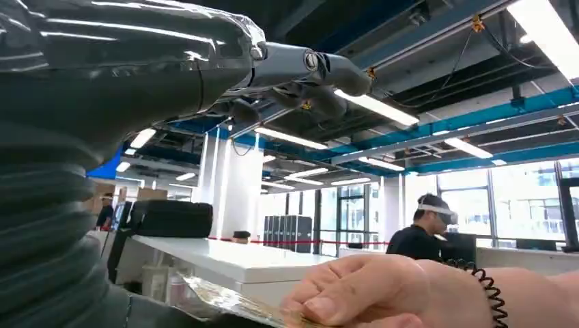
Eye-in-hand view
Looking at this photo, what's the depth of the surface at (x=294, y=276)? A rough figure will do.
13 in.
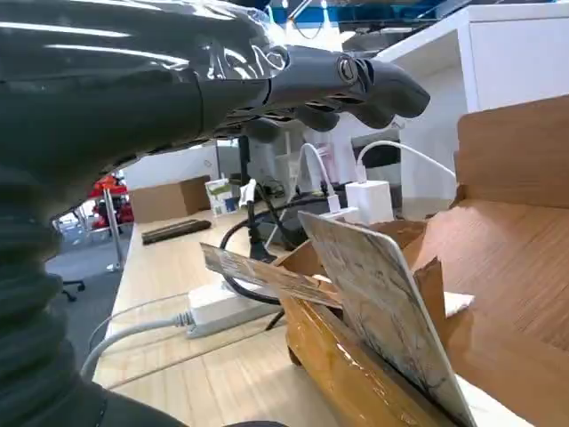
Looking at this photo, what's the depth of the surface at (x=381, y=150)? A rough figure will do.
25 in.
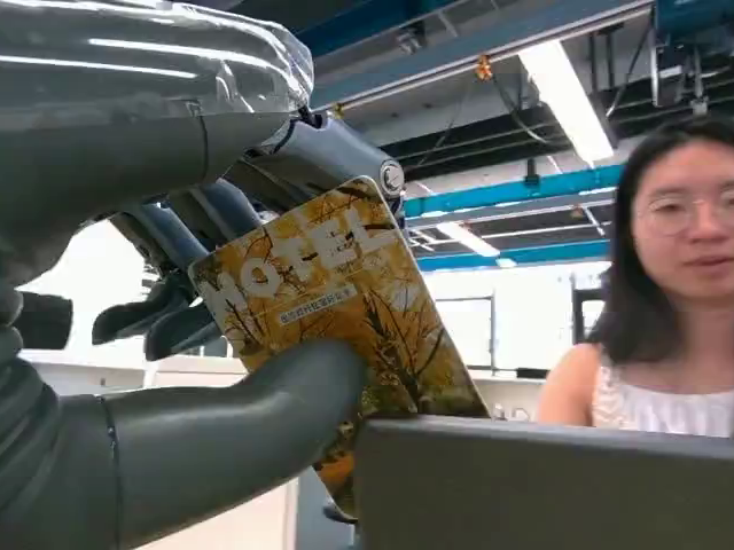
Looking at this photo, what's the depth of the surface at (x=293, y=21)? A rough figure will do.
102 in.
